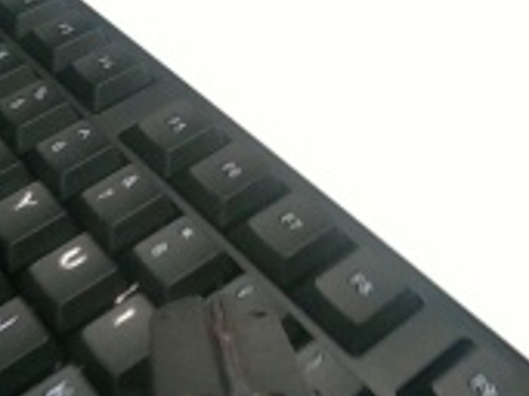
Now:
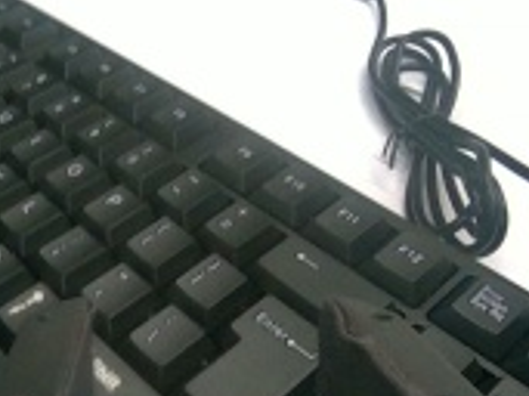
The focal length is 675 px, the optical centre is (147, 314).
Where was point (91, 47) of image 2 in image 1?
[204, 120]
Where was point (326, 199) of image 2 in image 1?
out of view
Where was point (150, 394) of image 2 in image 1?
out of view
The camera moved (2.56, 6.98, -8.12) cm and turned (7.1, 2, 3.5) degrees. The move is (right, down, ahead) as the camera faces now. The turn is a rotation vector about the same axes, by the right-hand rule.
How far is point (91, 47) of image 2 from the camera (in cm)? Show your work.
Same point in image 1: (204, 120)
Lens distortion: small
Corrected for the turn = (204, 120) rotated by (-7.1, -2, -3.5) degrees = (170, 206)
Parallax in y = 206 - 47 = 159 px
Pixels from centre = 206 - 314 = -108 px
Depth = (focal length × move down - pixels from centre × move ahead) / parallax = (675 × 6.98 - (-108) × (-8.12)) / 159 = (4711.5 - 876.96) / 159 = 3834.54 / 159 = 24.1 cm
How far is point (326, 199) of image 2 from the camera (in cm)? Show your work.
Same point in image 1: out of view, so can't triangulate
Depth by eye ≈ 18.3 cm
